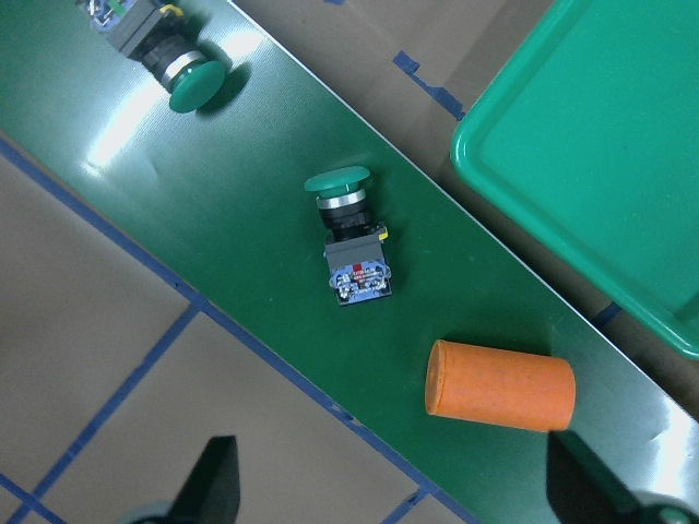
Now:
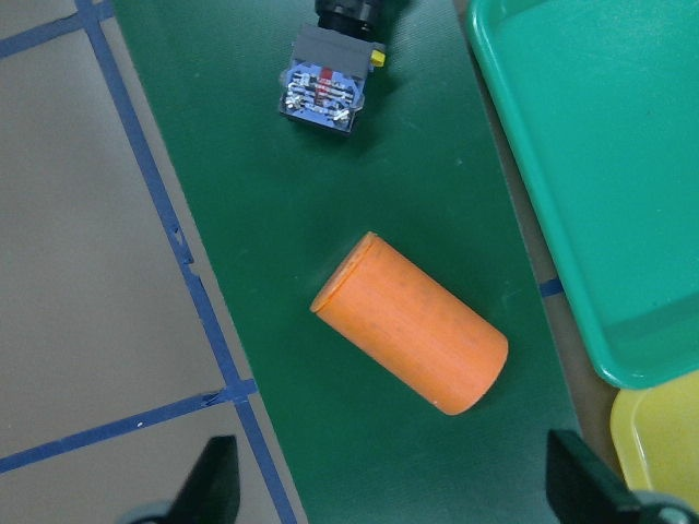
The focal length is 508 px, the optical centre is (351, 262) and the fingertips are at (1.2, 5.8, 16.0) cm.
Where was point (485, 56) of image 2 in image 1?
[473, 180]
